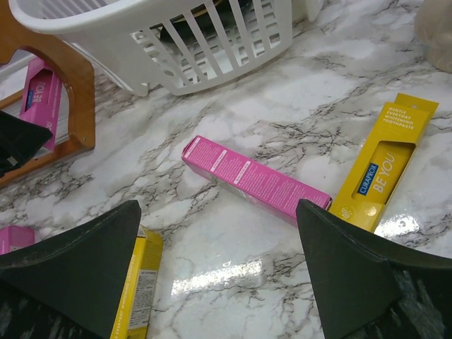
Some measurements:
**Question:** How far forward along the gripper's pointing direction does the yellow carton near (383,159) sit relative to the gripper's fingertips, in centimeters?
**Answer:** About 8.6 cm.

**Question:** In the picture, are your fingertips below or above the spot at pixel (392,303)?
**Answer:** Above.

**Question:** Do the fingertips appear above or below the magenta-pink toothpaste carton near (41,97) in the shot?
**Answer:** Below.

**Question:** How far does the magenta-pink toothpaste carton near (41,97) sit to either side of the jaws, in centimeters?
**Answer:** Left 26.2 cm.

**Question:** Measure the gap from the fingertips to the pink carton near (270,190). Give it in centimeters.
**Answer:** About 11.9 cm.

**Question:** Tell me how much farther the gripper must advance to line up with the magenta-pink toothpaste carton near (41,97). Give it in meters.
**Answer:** About 0.259 m.

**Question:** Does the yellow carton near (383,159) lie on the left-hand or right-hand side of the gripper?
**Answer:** Right.

